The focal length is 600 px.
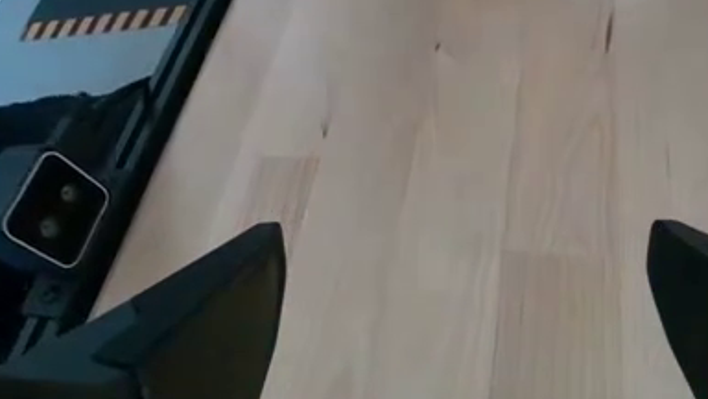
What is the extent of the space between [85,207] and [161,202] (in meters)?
0.04

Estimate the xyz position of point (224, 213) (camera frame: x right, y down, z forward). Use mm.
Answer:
(-63, 6, 303)

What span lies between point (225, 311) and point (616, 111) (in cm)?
23.5

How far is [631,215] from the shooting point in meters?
0.24

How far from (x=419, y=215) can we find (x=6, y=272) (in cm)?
20.9

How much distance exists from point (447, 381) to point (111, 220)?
18.5 centimetres

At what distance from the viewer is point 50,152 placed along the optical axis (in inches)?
11.13

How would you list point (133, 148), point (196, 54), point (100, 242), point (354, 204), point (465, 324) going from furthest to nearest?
1. point (196, 54)
2. point (133, 148)
3. point (100, 242)
4. point (354, 204)
5. point (465, 324)

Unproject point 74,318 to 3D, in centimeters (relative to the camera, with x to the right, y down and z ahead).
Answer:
(-12.8, 5.4, 29.4)

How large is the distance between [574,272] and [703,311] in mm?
153

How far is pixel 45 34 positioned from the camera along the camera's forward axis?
1.83 m

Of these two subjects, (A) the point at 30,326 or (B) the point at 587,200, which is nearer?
(B) the point at 587,200

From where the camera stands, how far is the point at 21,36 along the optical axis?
1871mm

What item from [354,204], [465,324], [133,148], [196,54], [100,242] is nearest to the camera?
[465,324]

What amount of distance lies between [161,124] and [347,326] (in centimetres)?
16.9

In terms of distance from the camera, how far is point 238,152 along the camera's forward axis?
0.32 m

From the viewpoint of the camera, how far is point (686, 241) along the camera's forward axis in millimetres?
90

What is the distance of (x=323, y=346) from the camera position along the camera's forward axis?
0.829ft

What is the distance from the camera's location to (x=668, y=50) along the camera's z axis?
27.1 centimetres

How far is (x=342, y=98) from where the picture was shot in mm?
318

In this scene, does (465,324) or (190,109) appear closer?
(465,324)

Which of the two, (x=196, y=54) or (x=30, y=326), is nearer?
(x=30, y=326)

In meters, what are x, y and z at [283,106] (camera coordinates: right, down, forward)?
(-0.038, -0.051, 0.328)
